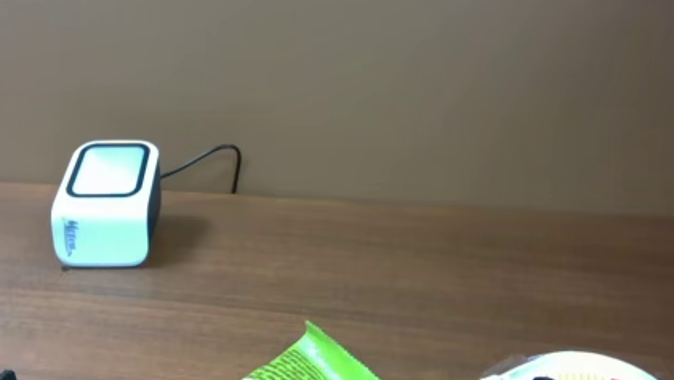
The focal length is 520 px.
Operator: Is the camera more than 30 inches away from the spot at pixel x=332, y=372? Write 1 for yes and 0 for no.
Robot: 0
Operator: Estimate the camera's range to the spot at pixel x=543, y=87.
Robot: 23.1 inches
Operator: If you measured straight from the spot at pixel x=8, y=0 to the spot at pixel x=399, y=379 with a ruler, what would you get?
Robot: 22.4 inches
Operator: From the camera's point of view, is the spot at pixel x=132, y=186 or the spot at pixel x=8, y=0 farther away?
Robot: The spot at pixel x=8, y=0
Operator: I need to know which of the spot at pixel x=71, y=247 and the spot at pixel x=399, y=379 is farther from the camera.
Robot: The spot at pixel x=71, y=247
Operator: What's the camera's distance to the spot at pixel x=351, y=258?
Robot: 20.1 inches
